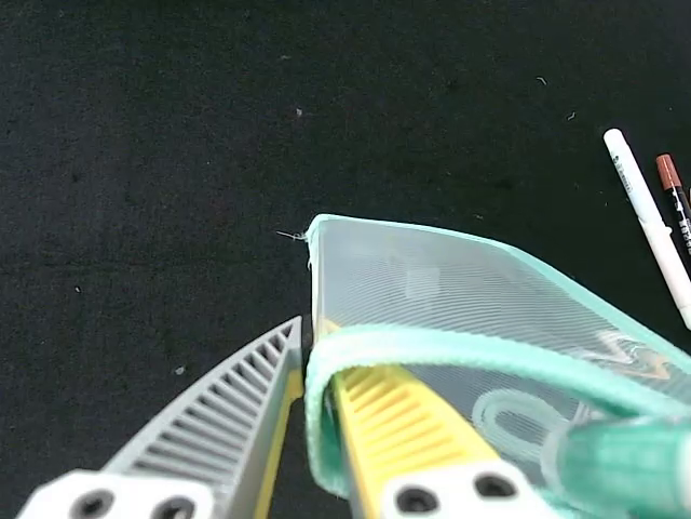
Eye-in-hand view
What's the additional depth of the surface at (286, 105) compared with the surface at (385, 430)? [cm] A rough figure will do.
about 24cm

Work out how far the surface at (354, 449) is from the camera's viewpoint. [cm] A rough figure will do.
about 9cm

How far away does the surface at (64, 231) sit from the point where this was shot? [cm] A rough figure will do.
about 28cm

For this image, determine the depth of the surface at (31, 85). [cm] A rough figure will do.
about 31cm

